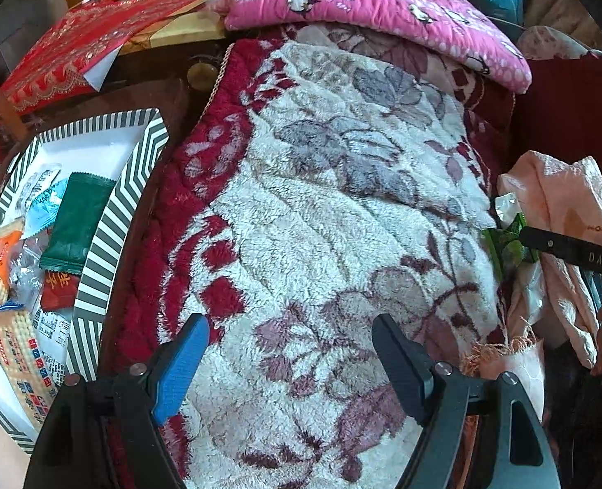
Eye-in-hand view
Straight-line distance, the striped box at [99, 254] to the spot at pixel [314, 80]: 317mm.
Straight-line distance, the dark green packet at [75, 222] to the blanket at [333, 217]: 206mm.
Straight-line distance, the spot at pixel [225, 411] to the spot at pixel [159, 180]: 209mm.
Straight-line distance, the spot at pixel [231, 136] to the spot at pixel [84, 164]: 171mm.
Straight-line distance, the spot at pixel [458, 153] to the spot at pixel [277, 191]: 276mm.
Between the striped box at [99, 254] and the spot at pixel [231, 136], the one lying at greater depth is the spot at pixel [231, 136].
